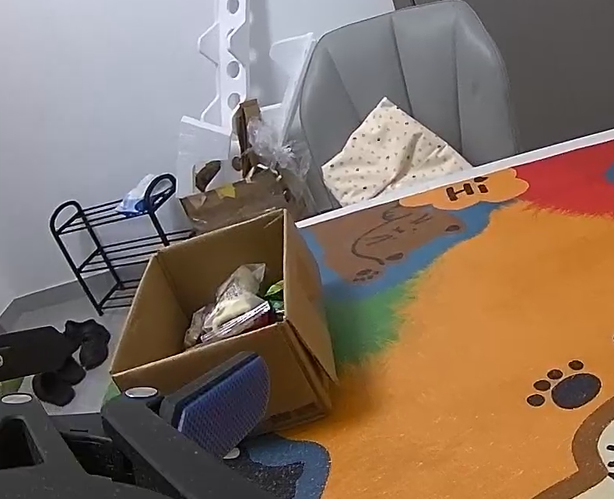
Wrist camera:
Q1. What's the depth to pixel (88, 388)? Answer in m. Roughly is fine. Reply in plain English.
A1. The distance between the lens and pixel (88, 388) is 2.1 m.

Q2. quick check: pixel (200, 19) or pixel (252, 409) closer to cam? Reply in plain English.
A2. When pixel (200, 19) and pixel (252, 409) are compared by distance to the camera, the closer is pixel (252, 409).

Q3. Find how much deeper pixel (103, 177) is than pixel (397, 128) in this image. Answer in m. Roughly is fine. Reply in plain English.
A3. From the viewpoint, pixel (103, 177) is farther than pixel (397, 128) by approximately 1.2 m.

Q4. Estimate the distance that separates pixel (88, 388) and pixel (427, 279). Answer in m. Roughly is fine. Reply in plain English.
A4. Pixel (88, 388) and pixel (427, 279) sit about 1.9 m from each other.

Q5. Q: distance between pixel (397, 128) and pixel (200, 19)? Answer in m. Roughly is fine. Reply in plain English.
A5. Measured point to point, pixel (397, 128) and pixel (200, 19) are 1.2 m apart.

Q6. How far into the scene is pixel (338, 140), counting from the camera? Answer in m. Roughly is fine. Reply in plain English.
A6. The camera sees pixel (338, 140) at a depth of 1.3 m.

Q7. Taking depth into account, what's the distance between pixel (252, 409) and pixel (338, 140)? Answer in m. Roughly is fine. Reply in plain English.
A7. Taking depth into account, pixel (252, 409) and pixel (338, 140) are 1.2 m apart.

